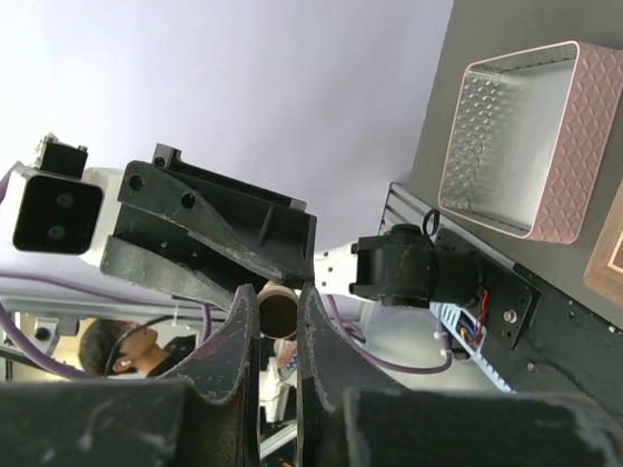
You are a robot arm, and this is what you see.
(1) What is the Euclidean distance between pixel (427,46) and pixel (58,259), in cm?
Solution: Just about 71.1 cm.
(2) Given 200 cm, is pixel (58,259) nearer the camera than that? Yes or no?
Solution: yes
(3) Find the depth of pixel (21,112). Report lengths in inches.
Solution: 25.1 in.
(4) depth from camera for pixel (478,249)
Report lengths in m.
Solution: Roughly 0.531 m.
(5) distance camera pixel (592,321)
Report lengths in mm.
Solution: 375 mm, roughly.
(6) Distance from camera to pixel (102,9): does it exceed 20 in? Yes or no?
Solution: yes
